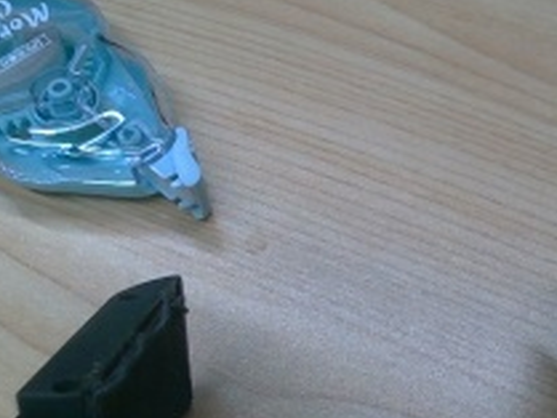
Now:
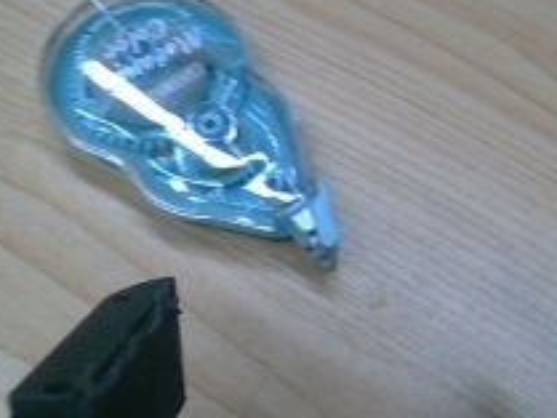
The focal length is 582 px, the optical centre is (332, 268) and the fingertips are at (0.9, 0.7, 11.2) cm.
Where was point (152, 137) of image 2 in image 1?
[6, 115]
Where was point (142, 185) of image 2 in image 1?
out of view
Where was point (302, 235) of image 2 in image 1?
[164, 183]
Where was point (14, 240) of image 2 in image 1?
out of view
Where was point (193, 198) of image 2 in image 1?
[50, 167]
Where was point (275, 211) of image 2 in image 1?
[133, 162]
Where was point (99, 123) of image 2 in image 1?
out of view
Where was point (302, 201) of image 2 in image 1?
[160, 147]
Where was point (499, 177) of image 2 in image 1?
[376, 114]
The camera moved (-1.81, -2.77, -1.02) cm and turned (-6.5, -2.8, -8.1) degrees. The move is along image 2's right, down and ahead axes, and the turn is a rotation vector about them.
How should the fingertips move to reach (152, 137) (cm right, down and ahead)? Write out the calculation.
In image 1: (6, 115)
Lens distortion: small
Corrected for the turn = (6, 115) rotated by (6.5, 2.8, 8.1) degrees = (59, 3)
Shift in y = 3 - 137 = -134 px
Pixels from centre = 3 - 268 = -265 px
Depth = (focal length * move down - pixels from centre * move ahead) / shift = (582 * (-2.77) - (-265) * (-1.02)) / (-134) = (-1612.14 - 270.3) / (-134) = -1882.44 / (-134) = 14.0 cm
Right of the camera = (x - centre x) * depth / focal length = (152 - 332) * 14.0 / 582 = -4.3 cm
Down from the camera = (y - centre y) * depth / focal length = (137 - 268) * 14.0 / 582 = -3.2 cm
From the fingertips = (right, down, depth) - fingertips = (-4.3, -3.2, 14.0) - (0.9, 0.7, 11.2) = (-5.2, -3.9, 2.8) cm
Would the fingertips close on that exact spot? no
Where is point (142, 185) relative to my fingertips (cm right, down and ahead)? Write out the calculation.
In image 1: out of view, so can't triangulate
Depth: about 13.2 cm
Right of the camera = (x - centre x) * depth / focal length = (142 - 332) * 13.2 / 582 = -4.3 cm
Down from the camera = (y - centre y) * depth / focal length = (185 - 268) * 13.2 / 582 = -1.9 cm
From the fingertips = (right, down, depth) - fingertips = (-4.3, -1.9, 13.2) - (0.9, 0.7, 11.2) = (-5.2, -2.6, 2.0) cm
Would the fingertips close on that exact spot? no
